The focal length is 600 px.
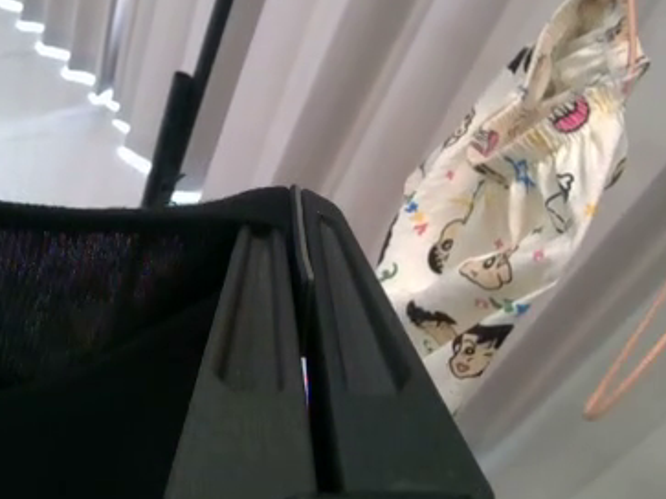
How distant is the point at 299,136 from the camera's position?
4.246ft

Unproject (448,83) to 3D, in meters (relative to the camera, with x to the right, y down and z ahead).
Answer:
(0.191, -0.282, 1.034)

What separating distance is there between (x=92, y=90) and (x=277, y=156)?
0.924 meters

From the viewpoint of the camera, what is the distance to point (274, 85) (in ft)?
4.273

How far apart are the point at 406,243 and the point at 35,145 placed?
1438 mm

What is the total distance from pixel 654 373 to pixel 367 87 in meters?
0.678

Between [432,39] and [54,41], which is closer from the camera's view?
[432,39]

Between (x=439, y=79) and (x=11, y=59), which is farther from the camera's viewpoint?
(x=11, y=59)

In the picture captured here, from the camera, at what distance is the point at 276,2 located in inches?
49.15

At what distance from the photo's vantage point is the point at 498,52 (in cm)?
96.2

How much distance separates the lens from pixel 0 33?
6.302ft

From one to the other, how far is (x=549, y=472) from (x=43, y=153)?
1.438 metres

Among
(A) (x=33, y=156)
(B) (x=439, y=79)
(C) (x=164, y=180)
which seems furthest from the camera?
(A) (x=33, y=156)

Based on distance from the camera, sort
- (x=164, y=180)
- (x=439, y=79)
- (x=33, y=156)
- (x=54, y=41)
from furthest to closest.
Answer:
1. (x=54, y=41)
2. (x=33, y=156)
3. (x=439, y=79)
4. (x=164, y=180)

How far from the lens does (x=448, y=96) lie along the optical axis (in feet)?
3.408

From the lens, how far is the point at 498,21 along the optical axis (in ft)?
3.140

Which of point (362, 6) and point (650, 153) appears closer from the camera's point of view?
point (650, 153)

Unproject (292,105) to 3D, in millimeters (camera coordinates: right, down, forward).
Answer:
(-89, -313, 1280)

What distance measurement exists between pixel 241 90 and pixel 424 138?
502 millimetres

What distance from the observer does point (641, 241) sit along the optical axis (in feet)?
2.880

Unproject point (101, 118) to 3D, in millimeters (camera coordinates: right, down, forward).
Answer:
(-737, -421, 1802)

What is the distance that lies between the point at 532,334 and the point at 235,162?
0.787 meters

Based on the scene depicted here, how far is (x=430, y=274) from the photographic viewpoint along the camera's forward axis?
49.4 centimetres
